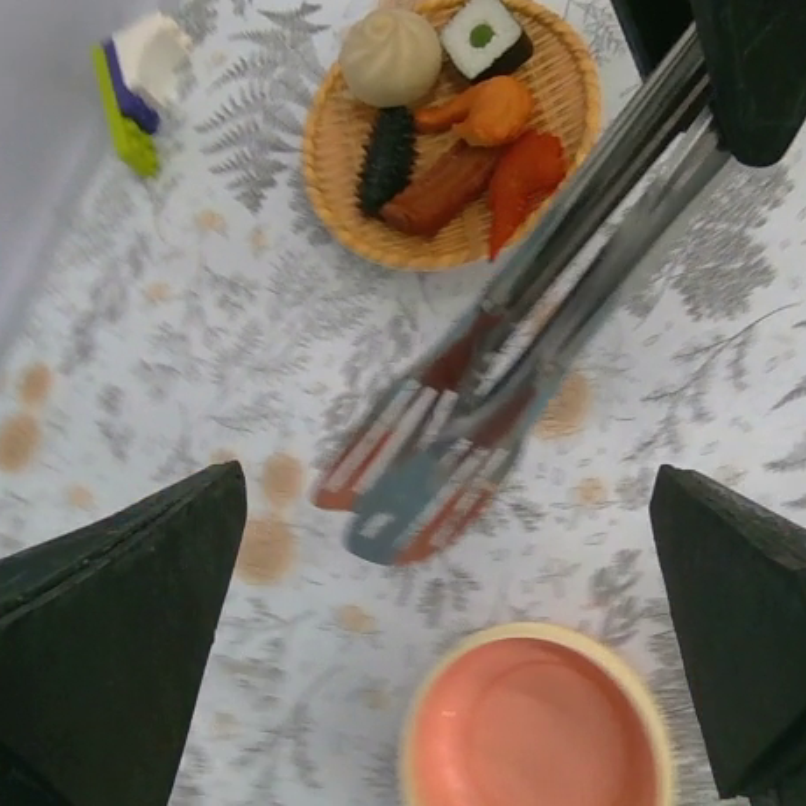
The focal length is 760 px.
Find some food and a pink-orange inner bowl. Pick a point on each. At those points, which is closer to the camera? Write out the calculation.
Food: at (452, 121), depth ≈ 43.6 cm
Pink-orange inner bowl: at (535, 721), depth ≈ 35.8 cm
Depths: 35.8 < 43.6
Closer to the camera: pink-orange inner bowl
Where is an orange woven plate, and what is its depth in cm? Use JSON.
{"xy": [330, 151], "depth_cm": 45.5}
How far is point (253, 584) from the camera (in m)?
0.42
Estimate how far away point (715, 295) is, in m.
0.39
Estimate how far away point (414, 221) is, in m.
0.41
